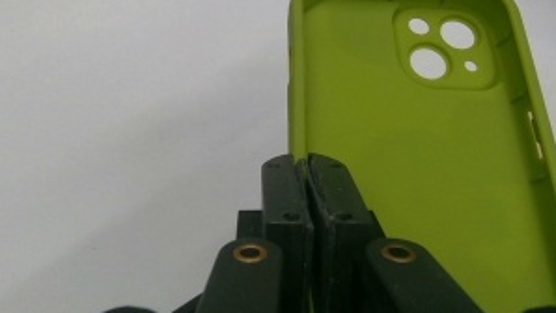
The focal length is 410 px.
Prompt: Pixel (27, 28) — depth? Answer in meters.
Response: About 0.271 m.

Prompt: Find the distance between pixel (407, 248) and the camera. Answer in meters.
Response: About 0.071 m.

Prompt: Find the difference in distance from the camera, pixel (249, 19) versus pixel (284, 250). Answer in meters.
Response: About 0.207 m.

Prompt: What's the length of the vector from pixel (249, 19) to pixel (60, 118)? Answer in meters.
Response: About 0.140 m.

Prompt: How far do you reckon pixel (284, 250) is from pixel (64, 190)? Answer in meters.
Response: About 0.169 m.

Prompt: Tell me how far into the scene pixel (60, 118) sits, measured from the camera. Answer in meters.
Response: About 0.229 m.

